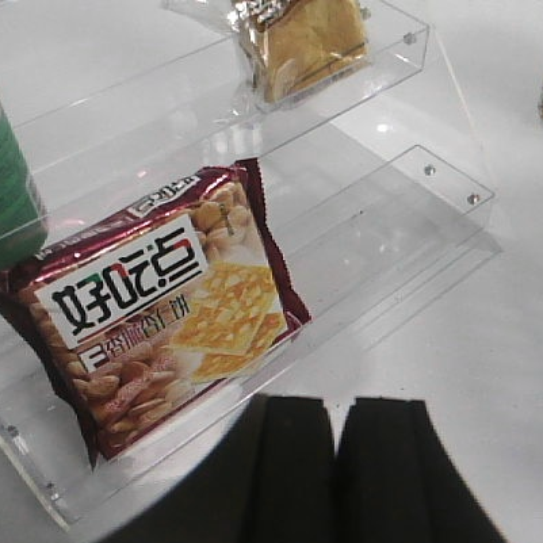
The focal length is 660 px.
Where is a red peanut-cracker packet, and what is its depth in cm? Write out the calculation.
Position in the image: (156, 312)
Opposite edges: (46, 372), (270, 232)
Size in pixels = √((270 - 46)² + (372 - 232)²) = 264 px
Physical size ≈ 13.6 cm
Distance = focal length · physical size / size in pixels = 660 · 13.6 / 264 = 34.0 cm
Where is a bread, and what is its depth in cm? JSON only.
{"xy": [305, 46], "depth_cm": 40.1}
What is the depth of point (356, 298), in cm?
45.5
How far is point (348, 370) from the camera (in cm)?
41.7
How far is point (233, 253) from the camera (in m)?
0.355
